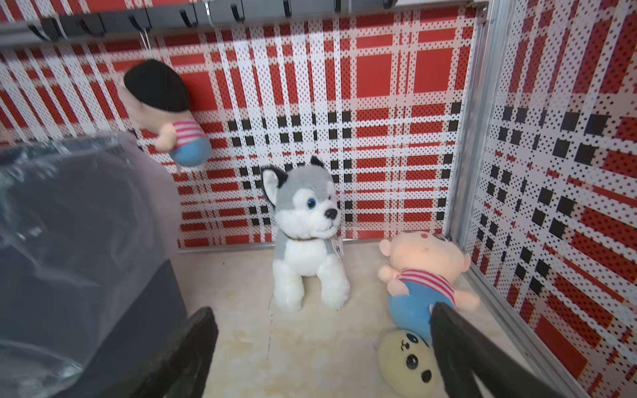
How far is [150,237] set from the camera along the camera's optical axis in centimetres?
28.2

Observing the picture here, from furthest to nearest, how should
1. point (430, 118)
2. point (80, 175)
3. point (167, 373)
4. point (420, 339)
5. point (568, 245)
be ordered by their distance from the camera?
point (430, 118)
point (568, 245)
point (420, 339)
point (80, 175)
point (167, 373)

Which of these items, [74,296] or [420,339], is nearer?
[74,296]

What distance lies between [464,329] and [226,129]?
0.528 metres

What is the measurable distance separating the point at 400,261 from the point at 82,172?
16.04 inches

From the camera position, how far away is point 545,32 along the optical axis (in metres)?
0.326

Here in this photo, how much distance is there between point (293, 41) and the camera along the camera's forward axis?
0.431 metres

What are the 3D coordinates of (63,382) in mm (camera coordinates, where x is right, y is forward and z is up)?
(-259, 224, -174)

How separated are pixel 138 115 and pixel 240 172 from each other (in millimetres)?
215

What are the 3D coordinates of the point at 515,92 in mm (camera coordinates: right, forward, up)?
(335, 384, 166)

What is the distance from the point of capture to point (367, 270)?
0.455 m

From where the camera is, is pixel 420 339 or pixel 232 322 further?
pixel 232 322

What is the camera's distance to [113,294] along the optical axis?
9.39 inches

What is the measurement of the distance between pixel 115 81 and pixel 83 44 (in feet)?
0.228

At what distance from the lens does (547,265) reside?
0.344 meters

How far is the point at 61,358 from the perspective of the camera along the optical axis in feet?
0.709

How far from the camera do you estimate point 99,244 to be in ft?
0.739

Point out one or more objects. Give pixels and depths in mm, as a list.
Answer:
- yellow plush (407, 362): 264 mm
